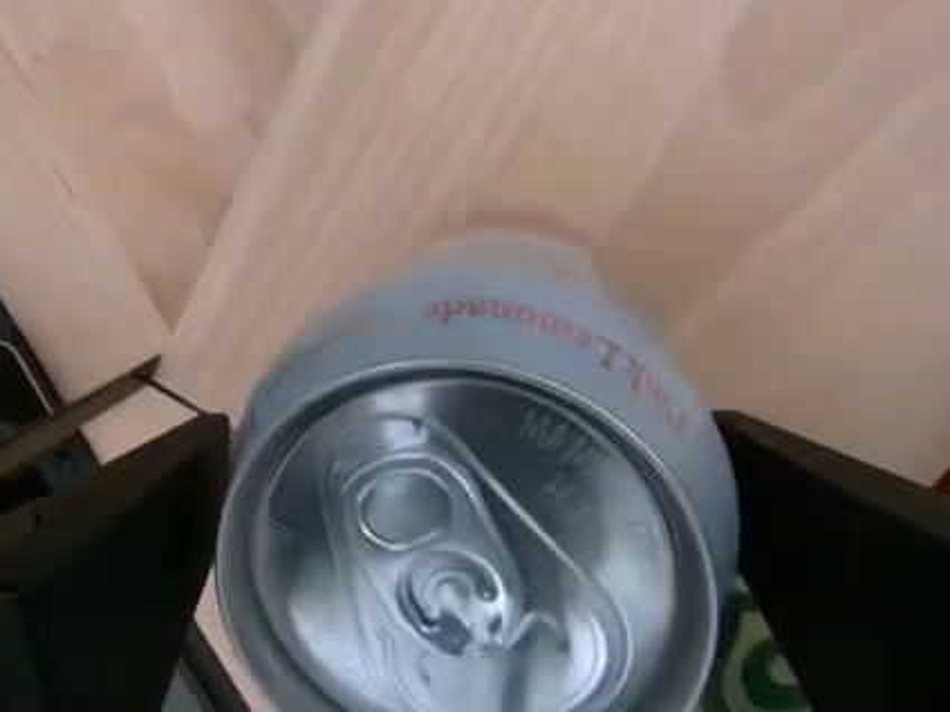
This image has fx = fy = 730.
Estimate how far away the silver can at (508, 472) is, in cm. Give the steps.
Physical size ≈ 6.2 cm
Endpoints: (234, 472), (731, 472)
Size in pixels = 731 - 234 = 497 px
Depth = focal length · physical size / size in pixels = 730 · 6.2 / 497 = 9.1 cm
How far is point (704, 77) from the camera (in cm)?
17.0
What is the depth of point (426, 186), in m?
0.188
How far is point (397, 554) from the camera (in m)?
0.089
